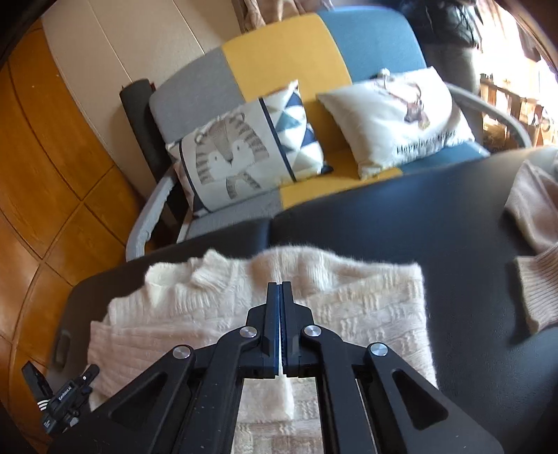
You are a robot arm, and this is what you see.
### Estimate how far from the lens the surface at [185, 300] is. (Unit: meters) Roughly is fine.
0.23 m

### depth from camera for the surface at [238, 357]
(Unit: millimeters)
63 mm

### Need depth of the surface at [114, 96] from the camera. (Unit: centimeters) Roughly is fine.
72 cm

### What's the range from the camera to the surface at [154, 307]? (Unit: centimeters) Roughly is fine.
24 cm

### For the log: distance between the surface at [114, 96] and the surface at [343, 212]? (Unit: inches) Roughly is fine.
50 in

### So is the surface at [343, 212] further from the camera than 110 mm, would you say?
yep

